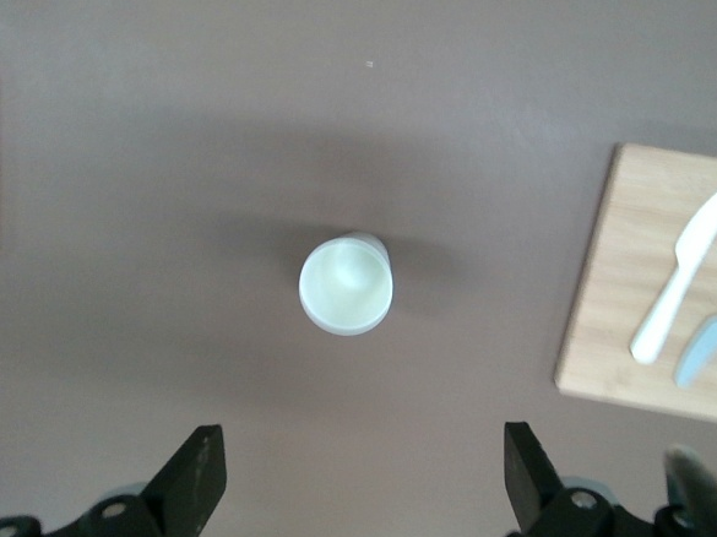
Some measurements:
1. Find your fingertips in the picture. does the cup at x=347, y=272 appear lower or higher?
Higher.
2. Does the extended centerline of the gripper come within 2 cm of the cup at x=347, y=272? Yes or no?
No.
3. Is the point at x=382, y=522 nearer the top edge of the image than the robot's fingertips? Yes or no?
No.
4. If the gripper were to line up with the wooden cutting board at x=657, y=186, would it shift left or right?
right
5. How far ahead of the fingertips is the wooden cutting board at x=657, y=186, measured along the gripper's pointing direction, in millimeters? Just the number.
258
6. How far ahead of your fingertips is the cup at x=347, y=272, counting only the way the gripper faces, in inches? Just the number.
10.7
